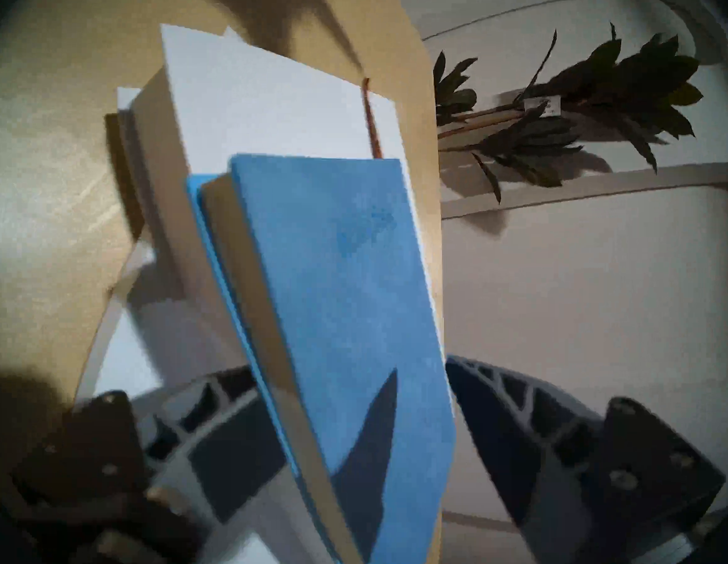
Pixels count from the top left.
i need the depth for the large thin white booklet at (118, 351)
[A] 13.2 centimetres
[B] 9.4 centimetres

[B] 9.4 centimetres

For this image, determine the depth of the thick white hardcover at (276, 91).
[A] 17.0 centimetres
[B] 6.3 centimetres
[C] 10.4 centimetres

[C] 10.4 centimetres

Report the point-to-point distance between the large thin white booklet at (118, 351) and the thick white hardcover at (276, 91).
[A] 17.4 centimetres
[B] 10.7 centimetres
[C] 28.1 centimetres
[D] 6.7 centimetres

[B] 10.7 centimetres

I need to know which is nearer the camera, point (502, 65) or point (383, 128).
[A] point (502, 65)
[B] point (383, 128)

[B] point (383, 128)

Which of these is closer to the viewer: point (90, 147) or point (433, 47)?
[A] point (433, 47)
[B] point (90, 147)

[B] point (90, 147)

